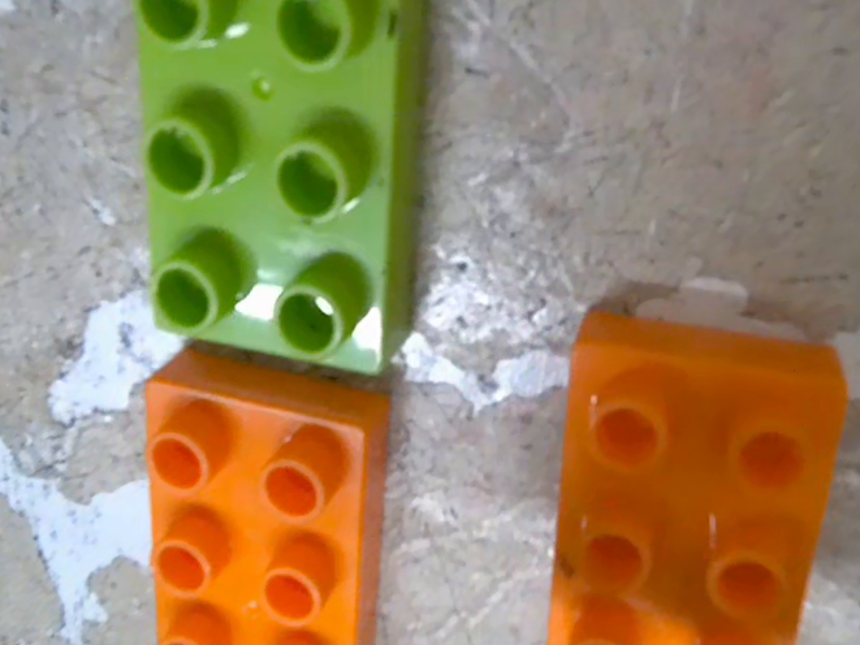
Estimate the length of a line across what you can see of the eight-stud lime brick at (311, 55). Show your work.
Physical span ~ 3.3 cm
Edge pixels: (141, 55), (420, 55)
Span in the image = 420 - 141 = 279 px
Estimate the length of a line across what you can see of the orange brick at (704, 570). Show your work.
Physical span ~ 2.9 cm
Edge pixels: (556, 548), (805, 585)
Span in the image = sqrt((805 - 556)**2 + (585 - 548)**2) = 252 px
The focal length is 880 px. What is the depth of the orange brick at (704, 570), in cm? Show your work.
Depth = focal length * physical span / span in the image = 880 * 2.9 / 252 = 10.1 cm
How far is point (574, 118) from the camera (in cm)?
10.5
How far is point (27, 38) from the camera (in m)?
0.116
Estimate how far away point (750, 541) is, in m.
0.101
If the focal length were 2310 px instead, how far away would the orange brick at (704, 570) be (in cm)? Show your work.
Depth = focal length * physical span / span in the image = 2310 * 2.9 / 252 = 26.6 cm
